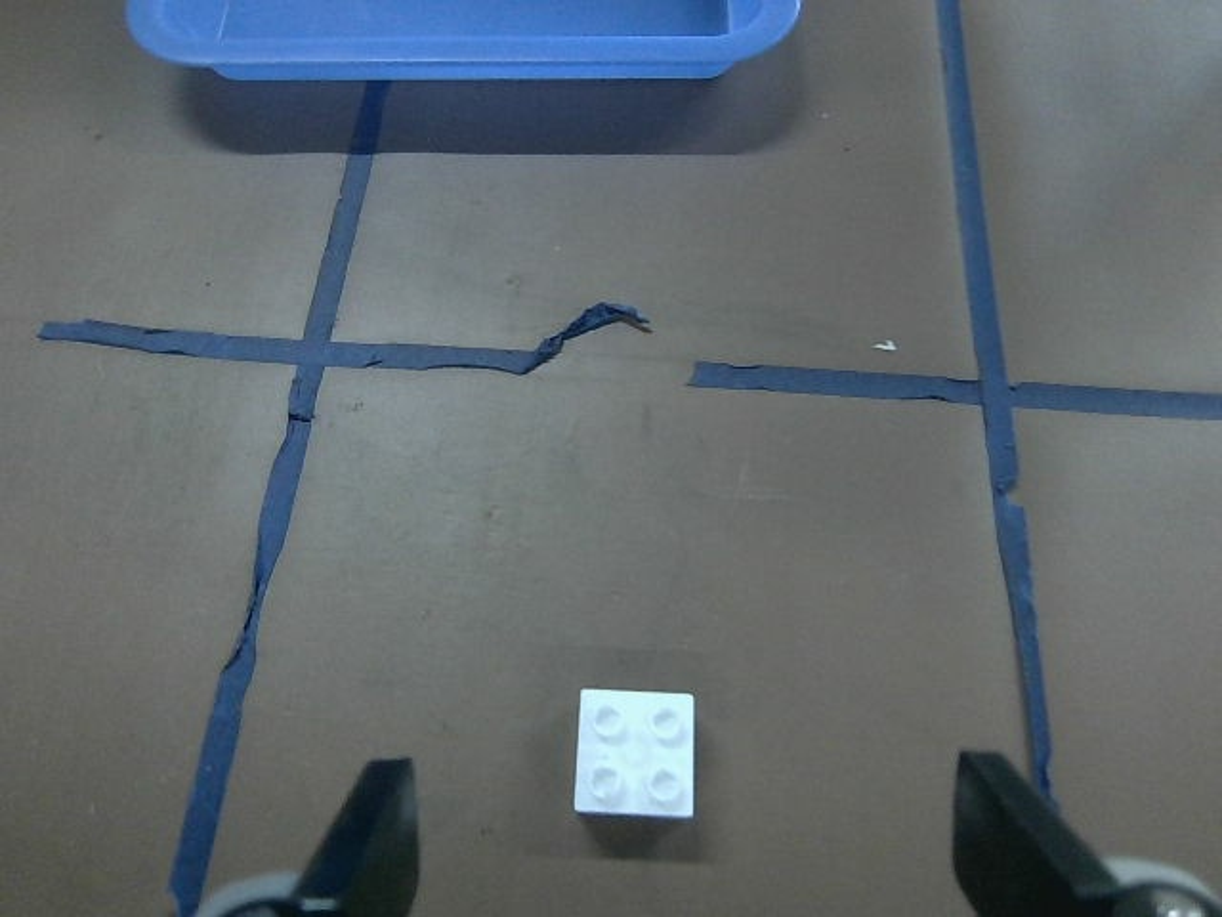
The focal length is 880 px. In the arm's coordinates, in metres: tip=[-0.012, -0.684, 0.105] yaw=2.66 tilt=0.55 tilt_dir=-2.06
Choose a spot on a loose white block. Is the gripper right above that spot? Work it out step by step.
Loose white block: pixel (636, 751)
Going straight down, the gripper lands at: (663, 816)
Offset right in the image ≈ -0.007 m
Offset up in the image ≈ 0.016 m
Image right, in the arm's axes = (cos(yaw), sin(yaw)) = (cos(2.66), sin(2.66)) = (-0.886, 0.463)
Image up, in the arm's axes = (-sin(yaw), cos(yaw)) = (-0.463, -0.886)
Move = offset right × image right + offset up × image up = -0.007 × (-0.886, 0.463) + 0.016 × (-0.463, -0.886) = (-0.001, -0.017) m
Target = tip + move = (-0.012, -0.684) + (-0.001, -0.017) = (-0.013, -0.701) m
Length of the move = √((-0.001)² + (-0.017)²) = 0.017 m
Lined up (within 0.02 m)? 0.017 < 0.02, so yes
